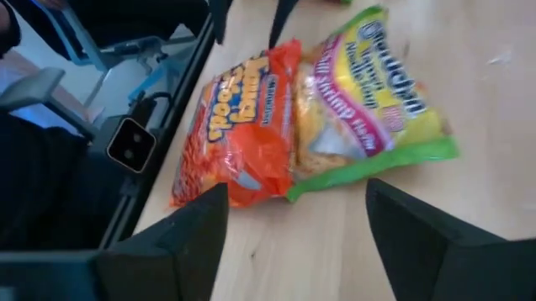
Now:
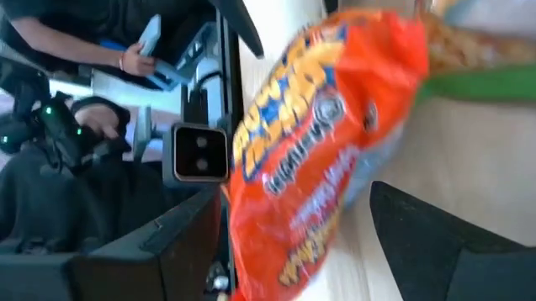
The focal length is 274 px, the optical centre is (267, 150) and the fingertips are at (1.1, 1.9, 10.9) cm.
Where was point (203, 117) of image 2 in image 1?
[144, 121]
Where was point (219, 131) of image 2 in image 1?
[151, 136]
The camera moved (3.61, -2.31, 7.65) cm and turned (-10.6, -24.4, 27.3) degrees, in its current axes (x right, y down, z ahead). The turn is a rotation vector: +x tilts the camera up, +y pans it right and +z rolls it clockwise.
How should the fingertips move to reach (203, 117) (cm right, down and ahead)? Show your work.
Same point in image 1: (144, 121)
Lens distortion: small
With the camera's turn undone = (144, 121) rotated by (10.6, 24.4, -27.3) degrees = (252, 104)
Shift in x = 252 - 203 = 49 px
Pixels from centre = 252 - 267 = -15 px
Depth = (focal length * move right - pixels from centre * move ahead) / shift = (274 * 3.61 - (-15) * 7.65) / 49 = (989.14 - (-114.75)) / 49 = 1103.89 / 49 = 22.5 cm
Right of the camera = (x - centre x) * depth / focal length = (203 - 267) * 22.5 / 274 = -5.3 cm
Down from the camera = (y - centre y) * depth / focal length = (117 - 150) * 22.5 / 274 = -2.7 cm
Offset = (right, down, depth) - fingertips = (-5.3, -2.7, 22.5) - (1.1, 1.9, 10.9) = (-6.4, -4.6, 11.6) cm
If I closed now, would that point be between the fingertips? no
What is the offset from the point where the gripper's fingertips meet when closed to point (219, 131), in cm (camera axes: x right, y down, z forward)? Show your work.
Same point in image 1: (151, 136)
Lens distortion: small
With the camera's turn undone = (151, 136) rotated by (10.6, 24.4, -27.3) degrees = (264, 114)
Shift in x = 264 - 219 = 45 px
Pixels from centre = 264 - 267 = -3 px
Depth = (focal length * move right - pixels from centre * move ahead) / shift = (274 * 3.61 - (-3) * 7.65) / 45 = (989.14 - (-22.95)) / 45 = 1012.09 / 45 = 22.5 cm
Right of the camera = (x - centre x) * depth / focal length = (219 - 267) * 22.5 / 274 = -3.9 cm
Down from the camera = (y - centre y) * depth / focal length = (131 - 150) * 22.5 / 274 = -1.6 cm
Offset = (right, down, depth) - fingertips = (-3.9, -1.6, 22.5) - (1.1, 1.9, 10.9) = (-5.0, -3.5, 11.6) cm
If I closed now, would that point be between the fingertips? no
